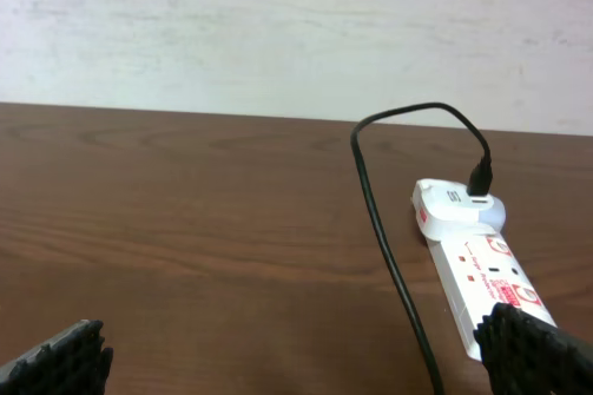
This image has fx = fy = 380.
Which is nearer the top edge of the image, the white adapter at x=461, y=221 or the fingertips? The white adapter at x=461, y=221
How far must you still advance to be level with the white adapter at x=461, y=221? 21.6 cm
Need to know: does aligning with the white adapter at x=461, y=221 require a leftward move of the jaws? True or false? False
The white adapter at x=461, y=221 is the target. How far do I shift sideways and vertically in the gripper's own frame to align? 15.0 cm right; 7.1 cm down
